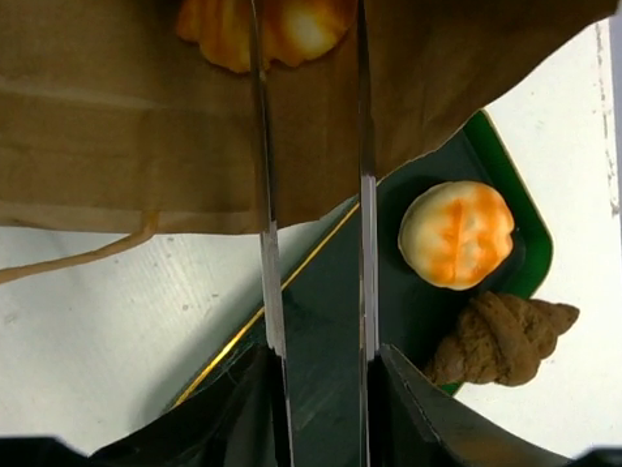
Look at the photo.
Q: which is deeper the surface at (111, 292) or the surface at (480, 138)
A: The surface at (480, 138), it's more distant.
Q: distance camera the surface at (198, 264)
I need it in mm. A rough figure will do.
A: About 299 millimetres from the camera.
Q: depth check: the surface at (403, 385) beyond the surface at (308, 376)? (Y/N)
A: N
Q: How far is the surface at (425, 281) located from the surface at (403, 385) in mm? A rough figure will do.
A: About 261 millimetres apart.
